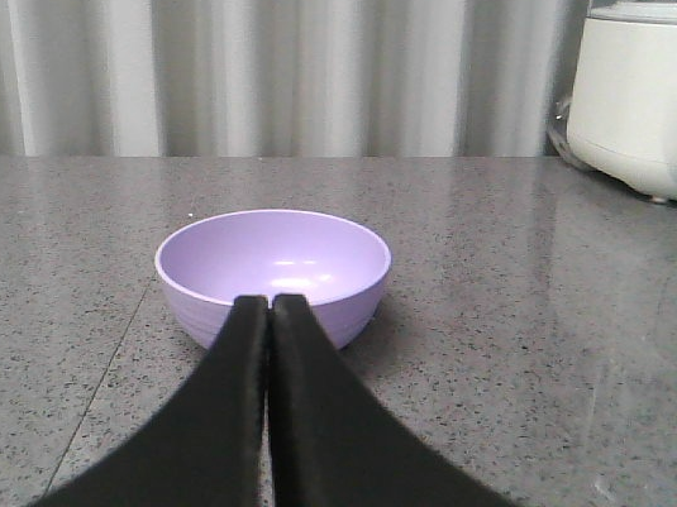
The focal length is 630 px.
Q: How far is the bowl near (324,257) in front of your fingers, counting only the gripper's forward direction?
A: 10.3 inches.
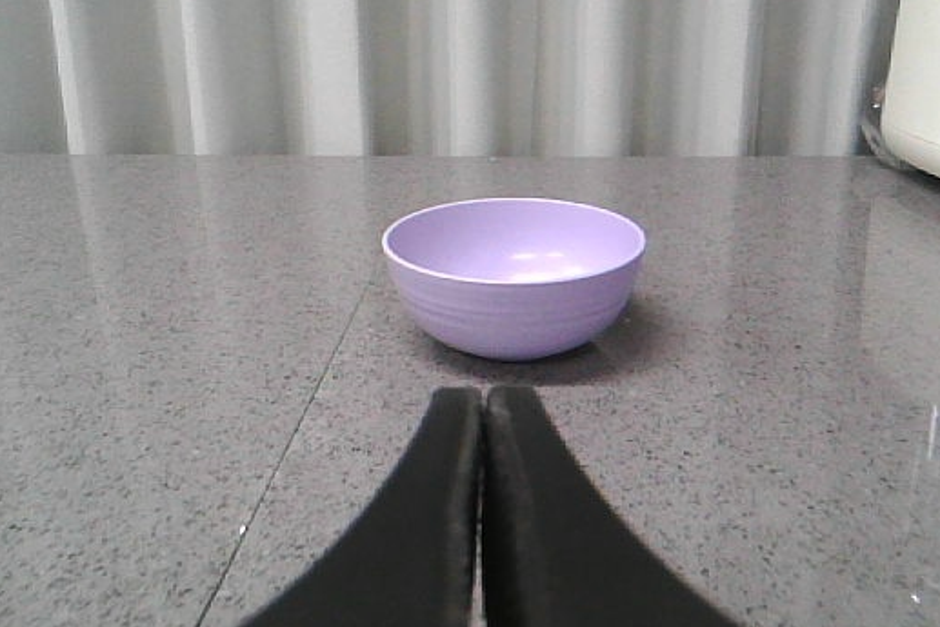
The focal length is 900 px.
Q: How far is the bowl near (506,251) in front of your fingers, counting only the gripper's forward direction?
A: 14.8 inches.
